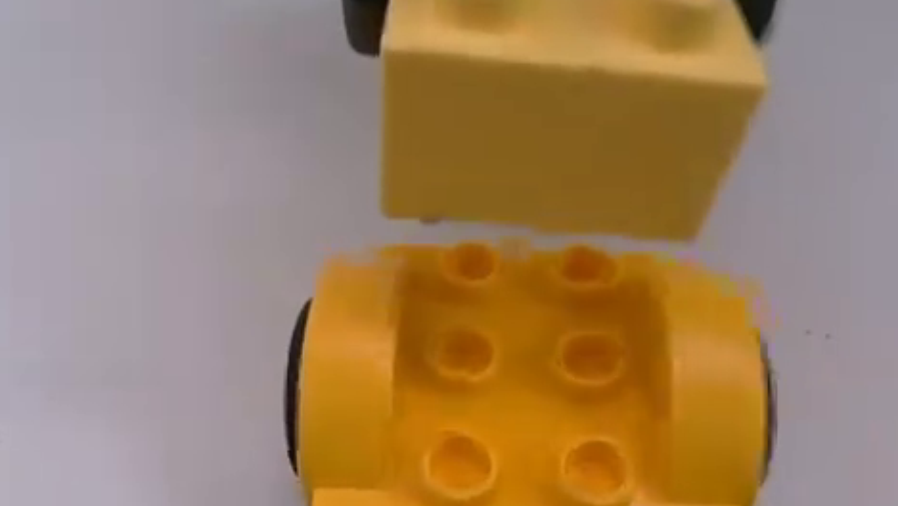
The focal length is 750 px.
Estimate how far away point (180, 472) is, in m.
0.112
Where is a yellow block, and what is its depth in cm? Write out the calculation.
Position in the image: (577, 77)
Opposite edges: (383, 32), (762, 68)
Size in the image = sqrt((762 - 383)**2 + (68 - 32)**2) = 381 px
Actual size ~ 3.1 cm
Depth = focal length * actual size / size in the image = 750 * 3.1 / 381 = 6.1 cm
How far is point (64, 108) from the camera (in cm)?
17.3
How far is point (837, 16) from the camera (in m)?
0.198
